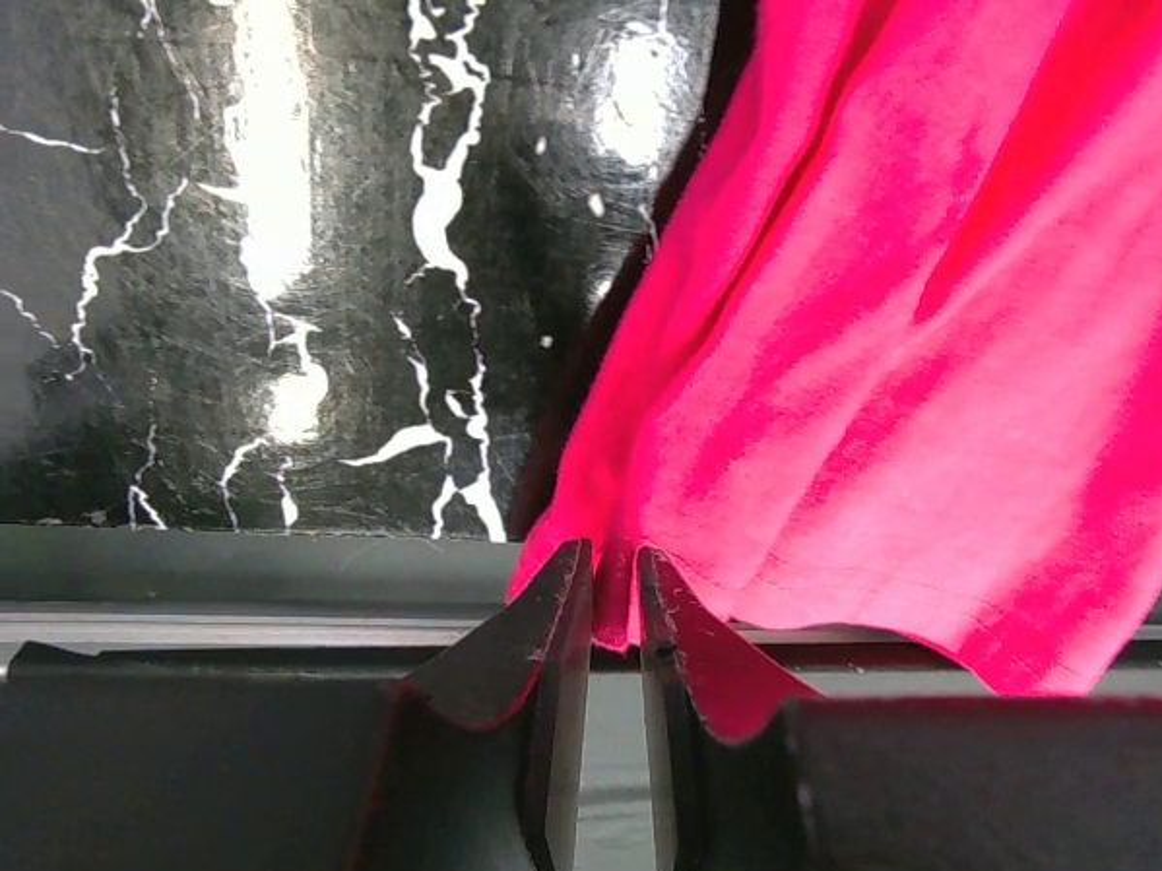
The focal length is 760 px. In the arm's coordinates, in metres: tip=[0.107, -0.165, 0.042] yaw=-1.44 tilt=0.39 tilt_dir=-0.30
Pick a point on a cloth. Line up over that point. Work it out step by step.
Cloth: at (916, 392)
Where the gripper would land: (611, 562)
Error right in the picture ~ 0.073 m
Error up in the picture ~ 0.024 m
Picture right, in the arm's axes = (cos(yaw), sin(yaw)) = (cos(-1.44), sin(-1.44)) = (0.130, -0.991)
Picture up, in the arm's axes = (-sin(yaw), cos(yaw)) = (0.991, 0.130)
Move = error right * picture right + error up * picture up = 0.073 * (0.130, -0.991) + 0.024 * (0.991, 0.130) = (0.033, -0.069) m
Goal = tip + move = (0.107, -0.165) + (0.033, -0.069) = (0.140, -0.234) m
Length of the move = sqrt(0.033**2 + (-0.069)**2) = 0.076 m
Lined up to begin with (within 0.02 m)? 0.076 >= 0.02, so no
